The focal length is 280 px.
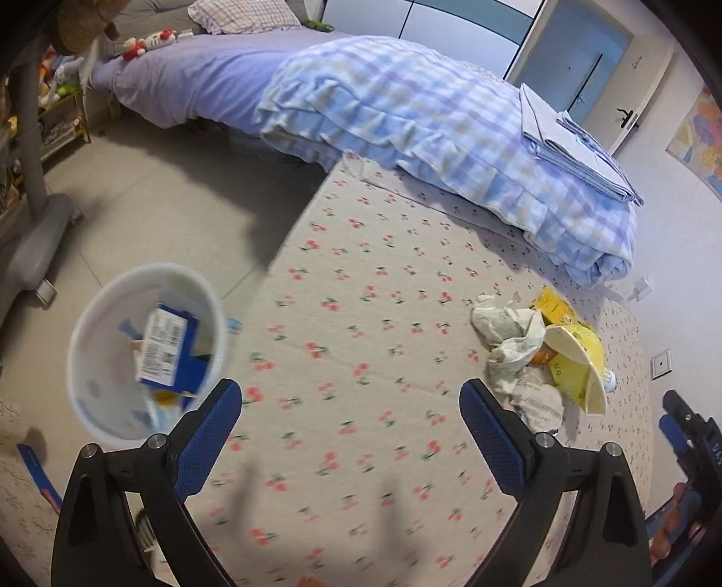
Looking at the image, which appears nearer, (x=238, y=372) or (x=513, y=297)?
(x=238, y=372)

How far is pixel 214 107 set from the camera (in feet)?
1.68

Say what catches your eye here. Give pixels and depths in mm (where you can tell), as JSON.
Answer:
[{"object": "yellow paper bowl", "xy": [583, 375], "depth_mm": 238}, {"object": "blue-and-white carton", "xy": [168, 350], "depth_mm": 244}, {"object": "cherry-print mat", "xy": [361, 316], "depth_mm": 248}, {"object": "white bin", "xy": [111, 362]}, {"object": "yellow wrapper", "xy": [554, 307], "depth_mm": 322}]

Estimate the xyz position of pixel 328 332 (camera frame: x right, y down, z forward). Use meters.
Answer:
(-0.027, 0.033, 0.231)

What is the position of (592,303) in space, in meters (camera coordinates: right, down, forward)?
(0.440, 0.014, 0.393)

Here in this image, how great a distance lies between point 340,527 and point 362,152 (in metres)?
0.45

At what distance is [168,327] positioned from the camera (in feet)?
0.82

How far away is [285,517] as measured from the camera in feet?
0.47

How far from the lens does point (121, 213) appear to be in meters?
0.57

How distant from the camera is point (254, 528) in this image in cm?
13.0

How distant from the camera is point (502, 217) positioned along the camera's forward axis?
13.09 inches

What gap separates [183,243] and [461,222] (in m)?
0.61

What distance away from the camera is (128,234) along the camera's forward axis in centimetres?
54.3

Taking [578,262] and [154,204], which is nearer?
[578,262]

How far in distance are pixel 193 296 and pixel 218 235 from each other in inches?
17.56

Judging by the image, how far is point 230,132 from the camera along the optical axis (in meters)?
0.73

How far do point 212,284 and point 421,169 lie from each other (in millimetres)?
476

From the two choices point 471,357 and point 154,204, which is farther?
point 154,204
